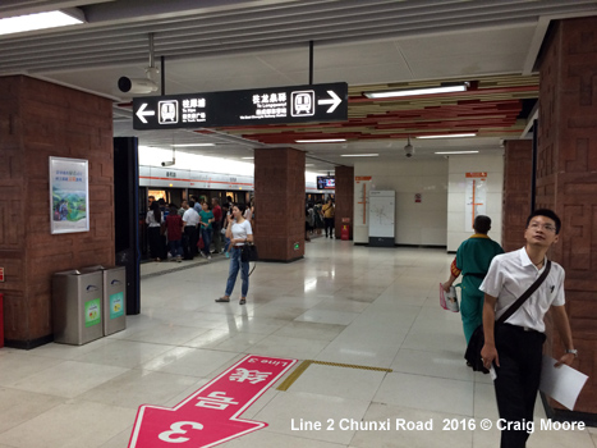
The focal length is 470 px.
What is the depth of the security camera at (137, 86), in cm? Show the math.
Opposite edges: (117, 84), (158, 87)
Real span: about 39.2 cm
Apparent span = sqrt((158 - 117)^2 + (87 - 84)^2) = 41 px
Distance from the camera = focal length * real span / apparent span = 470 * 39.2 / 41 = 449.4 cm
